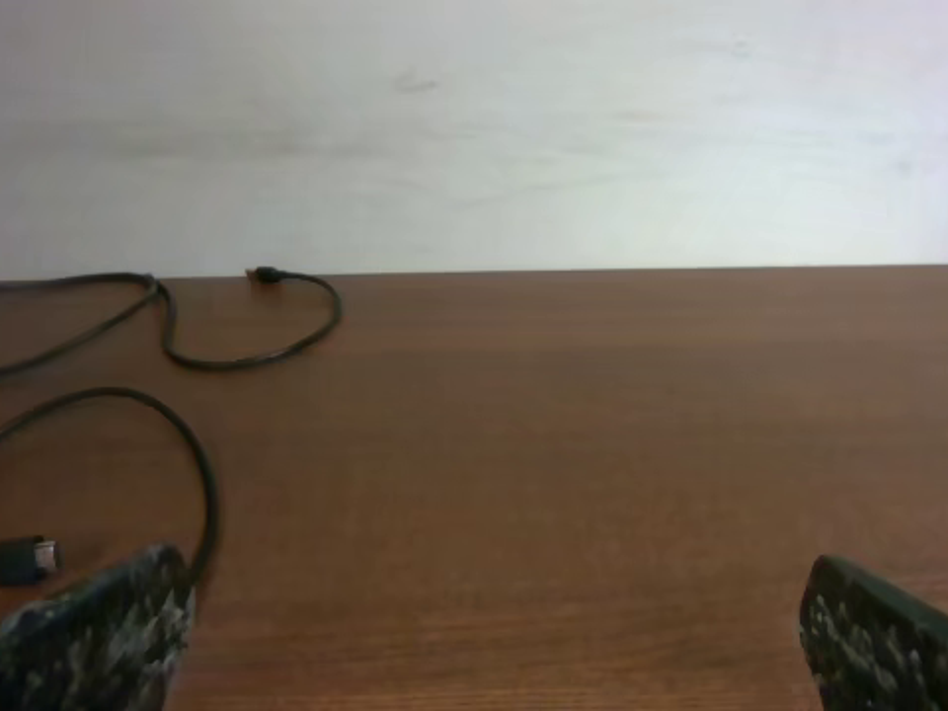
Would a move to the left bring the gripper in line with the small plug at (18, 561)?
Options: Yes | No
Yes
If the hand keeps moving straight where it points, how far until the fingertips are level with the small plug at (18, 561)?
Options: 21 cm | 11 cm | 15 cm
15 cm
